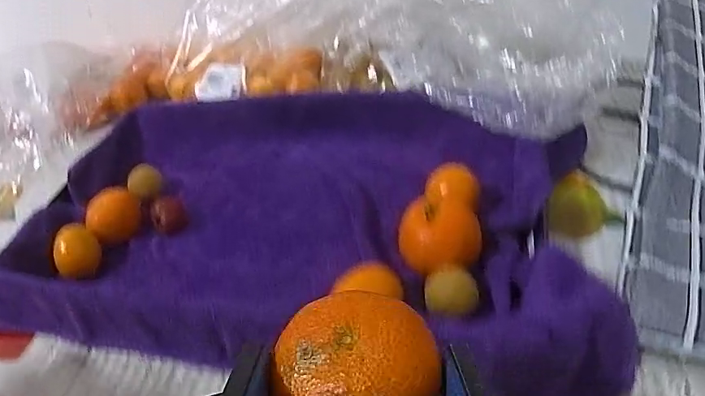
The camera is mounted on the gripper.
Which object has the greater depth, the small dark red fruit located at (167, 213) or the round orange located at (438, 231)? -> small dark red fruit
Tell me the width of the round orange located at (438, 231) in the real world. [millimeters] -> 41
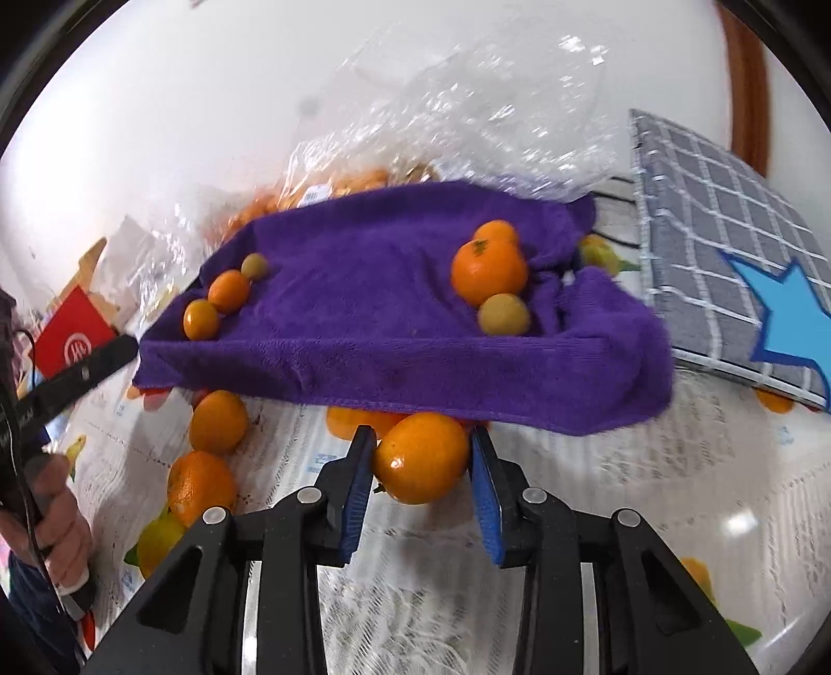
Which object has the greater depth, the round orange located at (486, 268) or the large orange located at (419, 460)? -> round orange
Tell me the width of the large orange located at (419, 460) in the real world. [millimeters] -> 35
